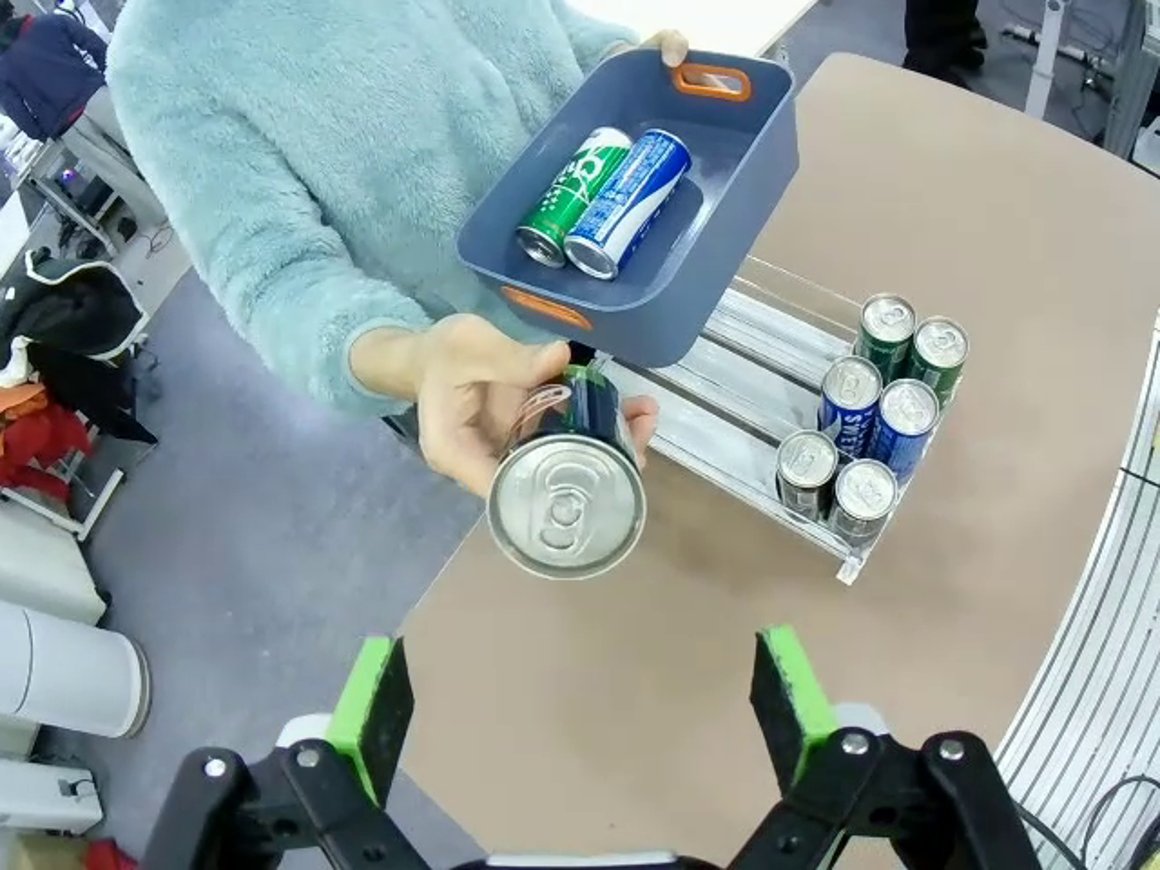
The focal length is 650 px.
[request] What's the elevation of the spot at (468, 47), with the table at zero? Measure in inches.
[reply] 13.3 in
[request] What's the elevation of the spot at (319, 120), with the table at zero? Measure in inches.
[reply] 15.0 in
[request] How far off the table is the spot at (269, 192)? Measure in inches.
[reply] 14.6 in
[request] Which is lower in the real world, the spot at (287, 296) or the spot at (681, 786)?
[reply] The spot at (681, 786)
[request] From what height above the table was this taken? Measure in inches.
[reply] 25.4 in
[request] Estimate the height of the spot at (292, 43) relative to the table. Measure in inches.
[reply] 17.5 in
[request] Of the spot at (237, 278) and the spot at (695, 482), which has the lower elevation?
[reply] The spot at (695, 482)
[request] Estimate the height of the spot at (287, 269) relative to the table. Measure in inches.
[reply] 13.4 in
